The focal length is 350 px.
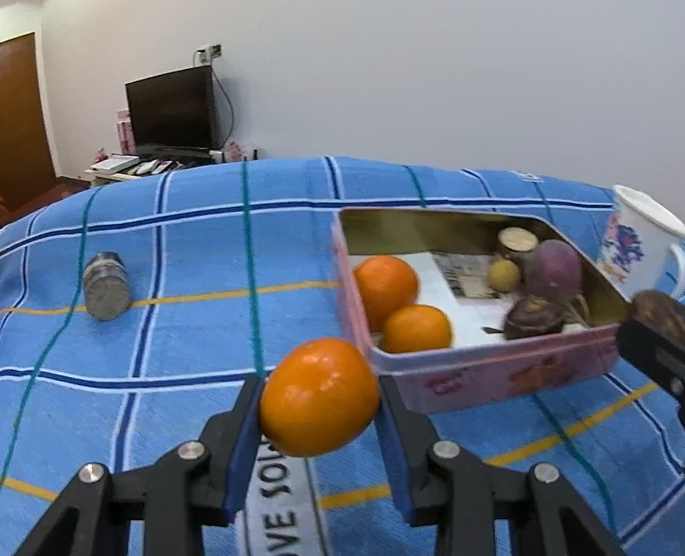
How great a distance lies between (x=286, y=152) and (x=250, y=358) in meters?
1.492

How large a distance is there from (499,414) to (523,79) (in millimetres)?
1203

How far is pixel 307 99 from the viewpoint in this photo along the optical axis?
1345mm

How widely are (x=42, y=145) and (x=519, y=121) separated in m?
4.494

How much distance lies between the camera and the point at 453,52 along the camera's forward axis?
3.243 feet

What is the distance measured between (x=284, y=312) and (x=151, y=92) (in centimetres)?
196.1

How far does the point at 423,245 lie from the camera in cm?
29.3

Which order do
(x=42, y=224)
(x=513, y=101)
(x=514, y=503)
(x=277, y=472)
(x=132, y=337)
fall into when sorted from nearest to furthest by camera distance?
(x=514, y=503) → (x=277, y=472) → (x=132, y=337) → (x=42, y=224) → (x=513, y=101)

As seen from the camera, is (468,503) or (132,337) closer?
(468,503)

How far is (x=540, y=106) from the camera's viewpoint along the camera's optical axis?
0.939 metres

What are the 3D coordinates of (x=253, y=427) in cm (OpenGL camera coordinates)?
(-2.5, -4.3, -9.0)

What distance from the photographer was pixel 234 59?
1380mm

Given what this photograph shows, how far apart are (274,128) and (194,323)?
1.490 m

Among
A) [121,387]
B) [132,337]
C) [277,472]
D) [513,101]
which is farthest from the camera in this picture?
[513,101]

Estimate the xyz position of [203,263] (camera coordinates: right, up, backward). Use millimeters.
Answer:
(-112, 13, -264)

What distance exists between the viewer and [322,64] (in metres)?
1.234

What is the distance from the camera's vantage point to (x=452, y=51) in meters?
0.988

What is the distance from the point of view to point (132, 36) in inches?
60.51

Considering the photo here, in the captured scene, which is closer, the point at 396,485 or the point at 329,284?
the point at 396,485

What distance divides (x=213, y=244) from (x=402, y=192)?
0.174 metres

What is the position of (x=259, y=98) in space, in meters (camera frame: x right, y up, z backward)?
(-0.380, 0.862, -1.445)

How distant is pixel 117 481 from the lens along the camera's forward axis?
59mm

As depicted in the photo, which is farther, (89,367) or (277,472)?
(89,367)
